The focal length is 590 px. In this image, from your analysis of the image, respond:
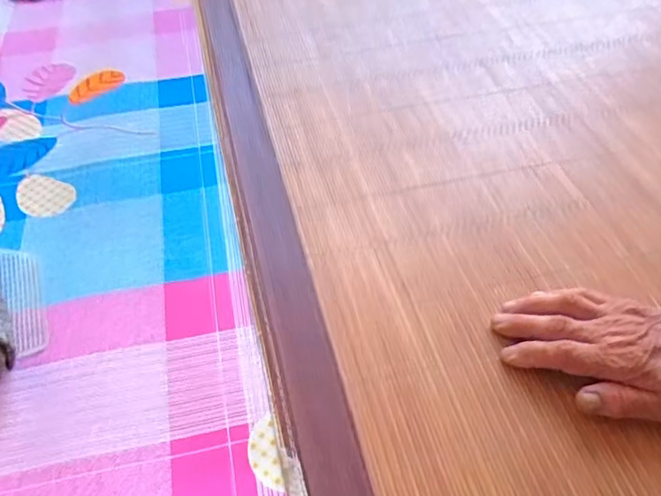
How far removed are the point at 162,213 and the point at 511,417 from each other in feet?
1.147

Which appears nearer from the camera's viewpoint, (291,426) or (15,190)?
(291,426)

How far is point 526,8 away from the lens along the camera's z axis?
0.803 meters

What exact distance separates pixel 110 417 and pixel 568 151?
0.477m

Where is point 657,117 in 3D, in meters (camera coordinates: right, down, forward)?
(0.341, -0.136, 0.630)

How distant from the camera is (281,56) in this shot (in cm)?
71.8

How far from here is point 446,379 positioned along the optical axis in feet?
1.372

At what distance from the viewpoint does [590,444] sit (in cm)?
38.1

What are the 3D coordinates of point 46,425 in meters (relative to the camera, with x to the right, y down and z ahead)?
(-0.199, 0.125, 0.400)

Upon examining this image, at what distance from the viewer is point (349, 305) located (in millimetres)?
471

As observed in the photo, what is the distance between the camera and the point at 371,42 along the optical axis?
28.83 inches

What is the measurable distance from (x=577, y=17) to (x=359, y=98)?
1.107 feet

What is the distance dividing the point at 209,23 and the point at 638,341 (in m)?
0.648

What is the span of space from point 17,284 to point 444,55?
529mm

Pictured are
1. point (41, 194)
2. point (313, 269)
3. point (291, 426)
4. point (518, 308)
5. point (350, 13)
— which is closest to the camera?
point (291, 426)

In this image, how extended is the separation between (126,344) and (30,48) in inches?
22.07

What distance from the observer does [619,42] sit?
73.7 cm

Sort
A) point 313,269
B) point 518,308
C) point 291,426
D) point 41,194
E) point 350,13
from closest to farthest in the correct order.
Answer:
1. point 291,426
2. point 518,308
3. point 313,269
4. point 41,194
5. point 350,13

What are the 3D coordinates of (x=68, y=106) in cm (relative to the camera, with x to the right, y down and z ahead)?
(-30.3, -16.3, 67.8)

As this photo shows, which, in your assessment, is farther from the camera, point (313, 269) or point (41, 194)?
point (41, 194)

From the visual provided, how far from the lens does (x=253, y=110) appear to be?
25.24 inches

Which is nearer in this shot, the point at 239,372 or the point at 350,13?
the point at 239,372

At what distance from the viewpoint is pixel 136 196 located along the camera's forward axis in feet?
1.847
